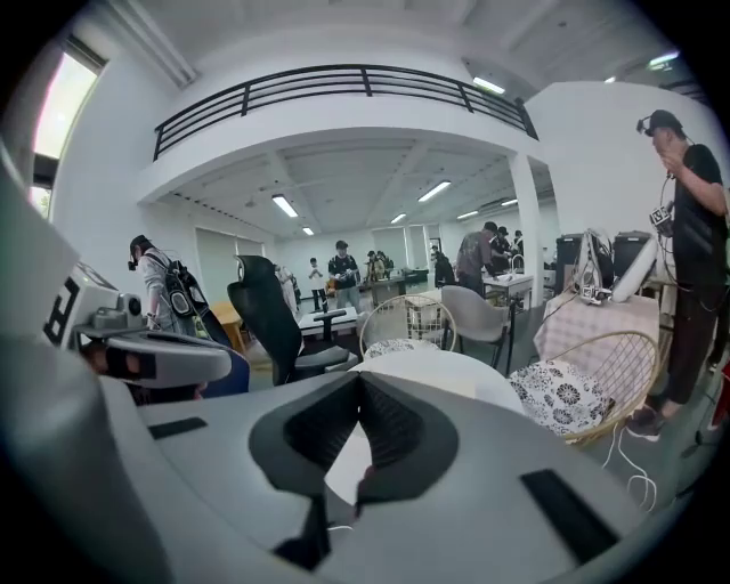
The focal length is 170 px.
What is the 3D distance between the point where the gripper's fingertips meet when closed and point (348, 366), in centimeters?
87.0

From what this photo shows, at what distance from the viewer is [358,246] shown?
16.885ft

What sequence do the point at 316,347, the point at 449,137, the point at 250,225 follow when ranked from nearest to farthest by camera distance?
the point at 316,347 < the point at 449,137 < the point at 250,225

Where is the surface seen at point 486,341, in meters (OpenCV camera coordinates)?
(0.773, 0.335, 0.924)

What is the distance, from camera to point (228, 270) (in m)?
3.522

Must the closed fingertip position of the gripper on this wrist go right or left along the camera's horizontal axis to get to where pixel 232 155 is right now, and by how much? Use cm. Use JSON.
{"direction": "left", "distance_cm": 136.6}

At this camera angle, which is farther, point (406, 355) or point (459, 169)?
point (459, 169)

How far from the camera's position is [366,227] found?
16.683 feet

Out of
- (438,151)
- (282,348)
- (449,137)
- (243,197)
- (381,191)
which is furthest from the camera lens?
(381,191)

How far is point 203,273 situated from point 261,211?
79.40 inches

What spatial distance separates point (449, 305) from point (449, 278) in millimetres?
2797

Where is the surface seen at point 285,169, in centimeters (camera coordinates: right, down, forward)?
(-111.2, -170.0, 203.8)

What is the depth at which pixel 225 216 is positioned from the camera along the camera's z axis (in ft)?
10.598

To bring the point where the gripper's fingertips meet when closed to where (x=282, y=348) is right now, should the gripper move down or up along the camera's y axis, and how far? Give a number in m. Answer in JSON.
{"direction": "down", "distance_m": 0.284}

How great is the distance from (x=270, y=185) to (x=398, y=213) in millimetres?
3588

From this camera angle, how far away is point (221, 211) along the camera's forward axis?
297.4 cm

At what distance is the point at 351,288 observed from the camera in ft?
9.525

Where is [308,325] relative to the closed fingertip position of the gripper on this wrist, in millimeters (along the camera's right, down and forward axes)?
(-556, 326, 1578)

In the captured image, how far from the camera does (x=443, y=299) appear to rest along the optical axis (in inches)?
42.26

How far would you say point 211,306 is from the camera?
2.702 meters

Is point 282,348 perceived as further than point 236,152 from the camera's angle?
No

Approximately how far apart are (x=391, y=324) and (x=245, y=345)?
9.333 ft

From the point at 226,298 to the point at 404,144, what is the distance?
4.553 m

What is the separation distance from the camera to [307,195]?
337.8 cm

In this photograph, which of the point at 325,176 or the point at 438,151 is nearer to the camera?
the point at 438,151

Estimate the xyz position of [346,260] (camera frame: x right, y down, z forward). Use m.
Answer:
(-0.298, -0.474, 2.875)

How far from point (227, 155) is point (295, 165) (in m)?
1.164
